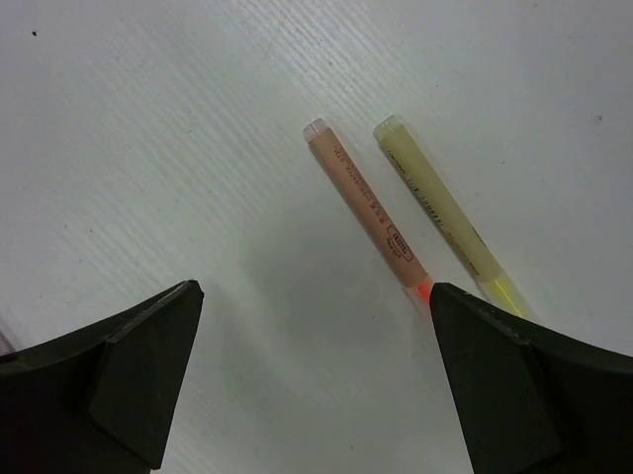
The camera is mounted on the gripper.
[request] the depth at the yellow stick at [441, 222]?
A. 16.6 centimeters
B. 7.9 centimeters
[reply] A. 16.6 centimeters
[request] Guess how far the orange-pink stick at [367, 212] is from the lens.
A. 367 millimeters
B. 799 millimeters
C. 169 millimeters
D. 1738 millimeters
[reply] C. 169 millimeters
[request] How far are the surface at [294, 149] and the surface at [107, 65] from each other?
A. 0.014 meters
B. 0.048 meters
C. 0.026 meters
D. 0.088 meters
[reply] D. 0.088 meters
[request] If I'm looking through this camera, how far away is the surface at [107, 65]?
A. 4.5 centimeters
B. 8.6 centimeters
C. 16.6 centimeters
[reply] C. 16.6 centimeters
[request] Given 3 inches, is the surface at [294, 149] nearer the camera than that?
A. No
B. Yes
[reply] A. No
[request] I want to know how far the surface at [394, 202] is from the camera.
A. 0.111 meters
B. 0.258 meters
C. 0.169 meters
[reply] C. 0.169 meters
